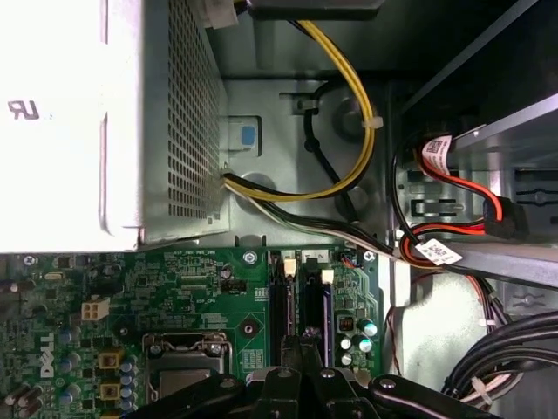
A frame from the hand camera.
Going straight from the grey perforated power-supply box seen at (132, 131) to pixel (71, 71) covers 2 cm.
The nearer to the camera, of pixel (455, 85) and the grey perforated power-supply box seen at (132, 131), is the grey perforated power-supply box seen at (132, 131).
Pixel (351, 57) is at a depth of 19 cm.
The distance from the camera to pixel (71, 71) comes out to 7 cm.
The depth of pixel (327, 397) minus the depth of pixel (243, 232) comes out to -13 cm.
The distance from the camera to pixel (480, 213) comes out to 22 cm.
